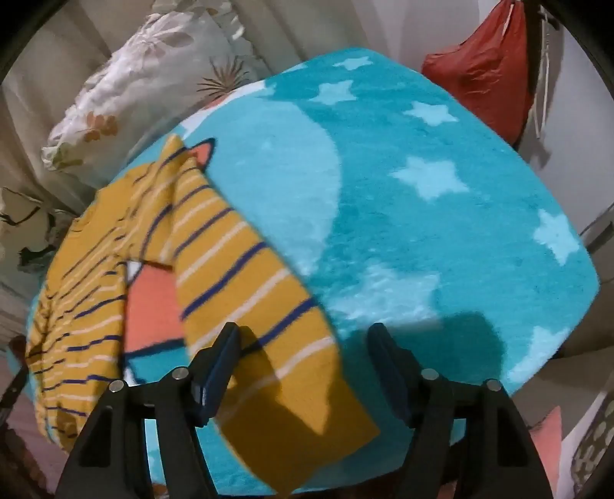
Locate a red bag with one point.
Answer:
(479, 66)

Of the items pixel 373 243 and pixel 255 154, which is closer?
pixel 373 243

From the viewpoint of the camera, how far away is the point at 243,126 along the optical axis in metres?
0.223

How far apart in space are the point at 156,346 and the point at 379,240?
170 mm

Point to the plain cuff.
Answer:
(307,433)

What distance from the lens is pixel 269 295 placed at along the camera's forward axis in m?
0.124

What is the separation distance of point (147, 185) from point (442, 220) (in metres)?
0.305

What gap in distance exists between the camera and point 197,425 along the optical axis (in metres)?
0.058

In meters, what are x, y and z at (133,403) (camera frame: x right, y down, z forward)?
(-0.057, 0.047, 0.053)

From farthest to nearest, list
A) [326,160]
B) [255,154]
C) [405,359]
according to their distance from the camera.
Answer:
[255,154], [326,160], [405,359]

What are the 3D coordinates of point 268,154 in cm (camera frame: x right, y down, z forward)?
(-3.0, -9.3, 18.4)

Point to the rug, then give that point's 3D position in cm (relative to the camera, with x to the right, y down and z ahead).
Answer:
(421,230), at (6.7, -1.8, 12.0)

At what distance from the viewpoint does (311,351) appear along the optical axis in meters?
0.106

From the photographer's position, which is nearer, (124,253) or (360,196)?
(360,196)

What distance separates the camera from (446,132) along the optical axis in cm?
14.8

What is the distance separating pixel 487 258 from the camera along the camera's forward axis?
0.102 m

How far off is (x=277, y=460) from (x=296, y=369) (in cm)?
5.0

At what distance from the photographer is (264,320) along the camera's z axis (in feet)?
0.387

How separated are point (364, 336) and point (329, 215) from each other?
2.85 inches

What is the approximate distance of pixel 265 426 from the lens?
0.305 ft
